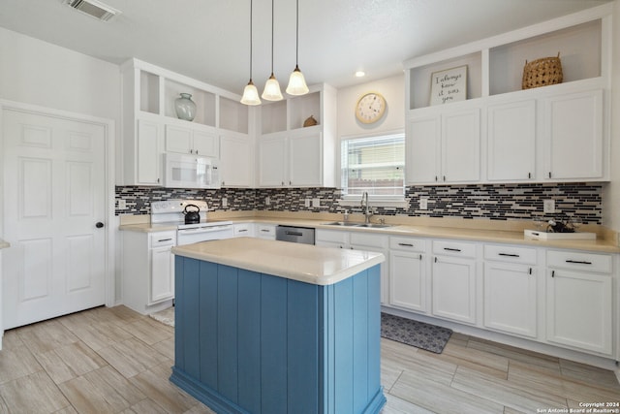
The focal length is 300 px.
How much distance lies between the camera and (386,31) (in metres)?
2.74

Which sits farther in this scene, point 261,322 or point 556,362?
point 556,362

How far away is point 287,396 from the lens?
1469 mm

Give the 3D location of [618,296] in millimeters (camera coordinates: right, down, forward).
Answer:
(2147, 620, 2113)

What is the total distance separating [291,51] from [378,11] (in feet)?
3.38

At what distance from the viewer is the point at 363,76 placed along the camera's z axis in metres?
3.74

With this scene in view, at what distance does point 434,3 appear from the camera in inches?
91.9

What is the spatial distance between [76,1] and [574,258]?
4.22 m

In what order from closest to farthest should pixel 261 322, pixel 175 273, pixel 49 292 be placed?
pixel 261 322 → pixel 175 273 → pixel 49 292

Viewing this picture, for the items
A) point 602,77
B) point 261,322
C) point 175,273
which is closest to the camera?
point 261,322

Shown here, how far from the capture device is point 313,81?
3998 millimetres

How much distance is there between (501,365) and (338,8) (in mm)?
3017

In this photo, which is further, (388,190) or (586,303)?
(388,190)

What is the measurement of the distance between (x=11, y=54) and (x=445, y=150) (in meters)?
4.22

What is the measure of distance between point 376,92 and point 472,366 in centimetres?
312

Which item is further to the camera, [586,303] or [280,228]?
[280,228]

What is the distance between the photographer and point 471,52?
298 cm

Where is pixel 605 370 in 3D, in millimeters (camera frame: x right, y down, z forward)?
(2143, 1185, 2199)

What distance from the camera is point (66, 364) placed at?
2275 mm

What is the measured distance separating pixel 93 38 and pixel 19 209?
176cm

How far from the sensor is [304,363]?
4.60ft

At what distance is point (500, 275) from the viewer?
8.36 ft

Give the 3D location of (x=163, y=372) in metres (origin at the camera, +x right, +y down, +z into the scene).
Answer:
(-1.05, 1.19, 2.17)
